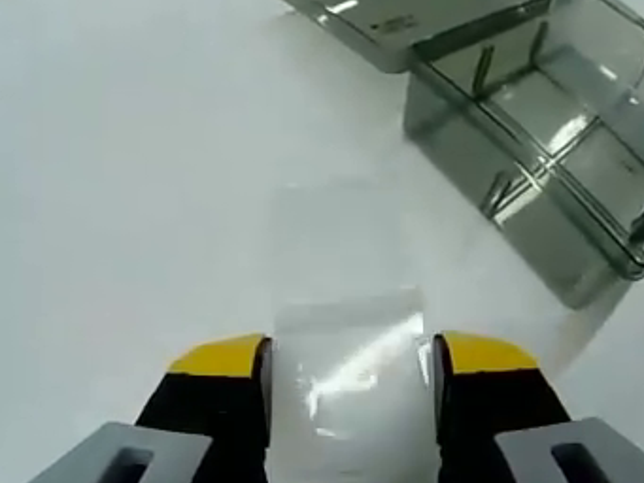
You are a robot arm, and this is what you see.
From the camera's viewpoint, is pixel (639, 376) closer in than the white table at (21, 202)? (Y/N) Y
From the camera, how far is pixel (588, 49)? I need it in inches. 7.6 inches
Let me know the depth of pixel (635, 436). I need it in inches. 4.2 inches
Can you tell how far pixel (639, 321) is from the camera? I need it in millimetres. 127 millimetres
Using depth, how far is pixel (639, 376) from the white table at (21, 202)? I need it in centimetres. 29.4 centimetres
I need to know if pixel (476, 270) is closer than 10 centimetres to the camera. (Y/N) N
